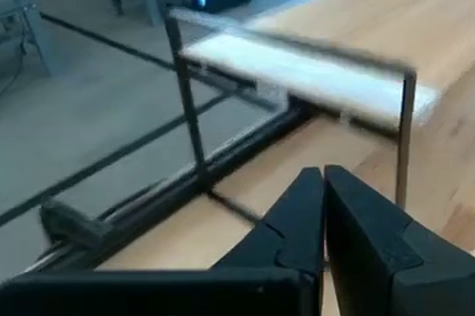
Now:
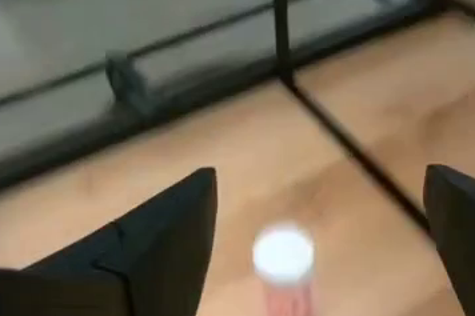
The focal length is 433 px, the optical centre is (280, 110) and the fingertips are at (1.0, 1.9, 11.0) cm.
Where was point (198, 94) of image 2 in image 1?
[136, 216]
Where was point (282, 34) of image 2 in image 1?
[199, 152]
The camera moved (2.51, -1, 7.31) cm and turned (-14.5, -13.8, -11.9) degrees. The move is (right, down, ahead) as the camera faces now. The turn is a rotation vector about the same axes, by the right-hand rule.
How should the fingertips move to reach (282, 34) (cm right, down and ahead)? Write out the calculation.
Match in image 1: (199, 152)
Lens distortion: small
Corrected for the turn = (199, 152) rotated by (14.5, 13.8, 11.9) degrees = (308, 35)
Parallax in x = 308 - 282 = 26 px
Pixels from centre = 308 - 280 = 28 px
Depth = (focal length * move right - pixels from centre * move ahead) / parallax = (433 * 2.51 - 28 * 7.31) / 26 = (1086.83 - 204.68) / 26 = 882.15 / 26 = 33.9 cm
Right of the camera = (x - centre x) * depth / focal length = (282 - 280) * 33.9 / 433 = 0.2 cm
Down from the camera = (y - centre y) * depth / focal length = (34 - 110) * 33.9 / 433 = -6.0 cm
Offset = (right, down, depth) - fingertips = (0.2, -6.0, 33.9) - (1.0, 1.9, 11.0) = (-0.8, -7.9, 22.9) cm
If I closed now, would that point be between the fingertips? no
